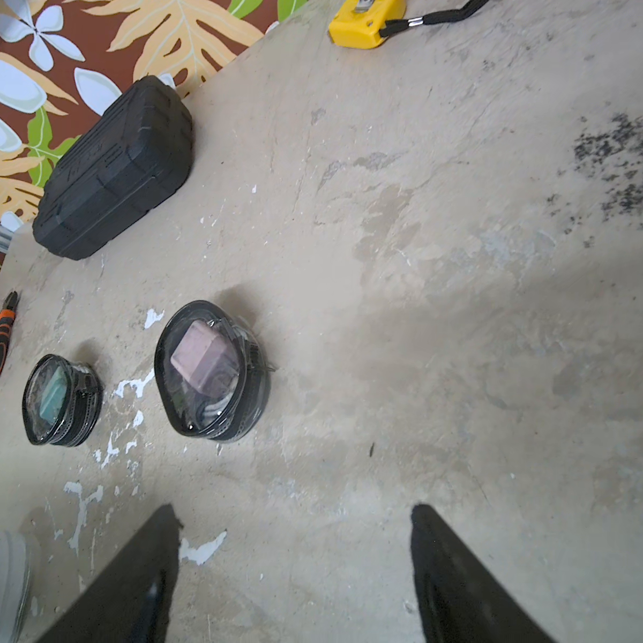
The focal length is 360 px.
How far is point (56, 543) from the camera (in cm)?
35.2
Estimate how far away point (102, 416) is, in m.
0.376
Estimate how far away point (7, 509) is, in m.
0.427
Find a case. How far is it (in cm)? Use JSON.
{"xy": [124, 168], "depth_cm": 39.5}
